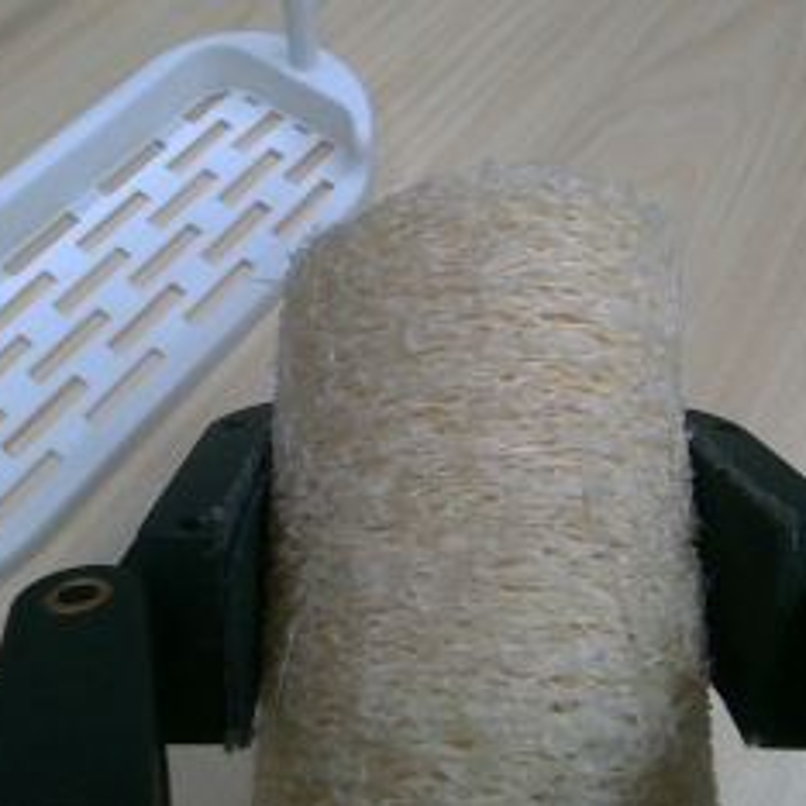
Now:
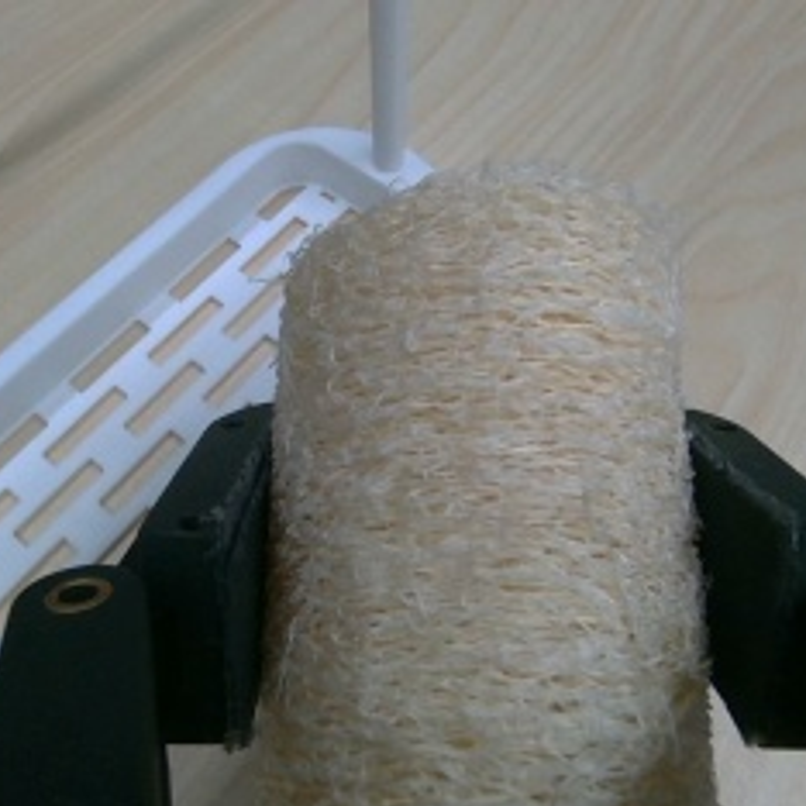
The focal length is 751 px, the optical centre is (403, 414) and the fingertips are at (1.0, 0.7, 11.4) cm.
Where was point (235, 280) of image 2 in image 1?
[162, 176]
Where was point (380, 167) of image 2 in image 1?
[297, 66]
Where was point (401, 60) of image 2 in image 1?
out of view
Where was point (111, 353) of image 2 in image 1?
[42, 242]
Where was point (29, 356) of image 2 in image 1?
out of view
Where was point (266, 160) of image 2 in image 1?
[188, 62]
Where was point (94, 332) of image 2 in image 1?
[24, 220]
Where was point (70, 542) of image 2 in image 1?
[0, 408]
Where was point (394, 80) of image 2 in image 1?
out of view
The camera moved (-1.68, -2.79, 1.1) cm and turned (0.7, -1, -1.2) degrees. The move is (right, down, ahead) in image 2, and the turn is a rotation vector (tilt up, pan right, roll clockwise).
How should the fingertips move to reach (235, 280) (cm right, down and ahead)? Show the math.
Same point in image 1: (162, 176)
Lens distortion: small
With the camera's turn undone = (162, 176) rotated by (-0.7, 1, 1.2) degrees = (182, 182)
Disparity in y = 182 − 280 = -98 px
Pixels from centre = 182 − 414 = -232 px
Depth = (focal length × move down − pixels from centre × move ahead) ÷ disparity = (751 × (-2.79) − (-232) × 1.1) ÷ (-98) = (-2095.29 − (-255.2)) ÷ (-98) = -1840.09 ÷ (-98) = 18.8 cm
Right of the camera = (x − centre x) × depth ÷ focal length = (235 − 403) × 18.8 ÷ 751 = -4.2 cm
Down from the camera = (y − centre y) × depth ÷ focal length = (280 − 414) × 18.8 ÷ 751 = -3.4 cm
From the fingertips = (right, down, depth) − fingertips = (-4.2, -3.4, 18.8) − (1.0, 0.7, 11.4) = (-5.2, -4.1, 7.4) cm
If I closed now, would that point be between the fingertips? no
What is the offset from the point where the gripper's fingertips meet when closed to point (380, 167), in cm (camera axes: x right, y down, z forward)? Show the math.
Same point in image 1: (297, 66)
Lens distortion: small
With the camera's turn undone = (297, 66) rotated by (-0.7, 1, 1.2) degrees = (318, 76)
Disparity in y = 76 − 167 = -91 px
Pixels from centre = 76 − 414 = -338 px
Depth = (focal length × move down − pixels from centre × move ahead) ÷ disparity = (751 × (-2.79) − (-338) × 1.1) ÷ (-91) = (-2095.29 − (-371.8)) ÷ (-91) = -1723.49 ÷ (-91) = 18.9 cm
Right of the camera = (x − centre x) × depth ÷ focal length = (380 − 403) × 18.9 ÷ 751 = -0.6 cm
Down from the camera = (y − centre y) × depth ÷ focal length = (167 − 414) × 18.9 ÷ 751 = -6.2 cm
From the fingertips = (right, down, depth) − fingertips = (-0.6, -6.2, 18.9) − (1.0, 0.7, 11.4) = (-1.6, -6.9, 7.5) cm
If I closed now, would that point be between the fingertips? no
